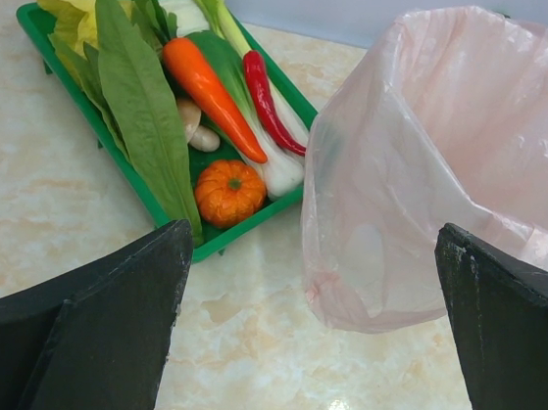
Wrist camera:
left or right to line up w/ the small pumpkin near (x=228, y=193)?
left
how far is the red chilli near (x=252, y=61) off the gripper centerline, left or right? Answer in m.
0.070 meters to the left
How far does the hand have to reach forward to get level with the carrot near (x=188, y=67)? Answer in m.
0.316 meters
Suppose you drive the end effector forward by 0.51 meters. Would you still come up short of the red chilli near (x=252, y=61)?
no
How far sideways must you move the gripper to be aligned with the carrot near (x=188, y=67)? Answer in m.
0.135 meters to the left
depth from camera for the small pumpkin near (x=228, y=193)
Answer in m.
0.456 meters
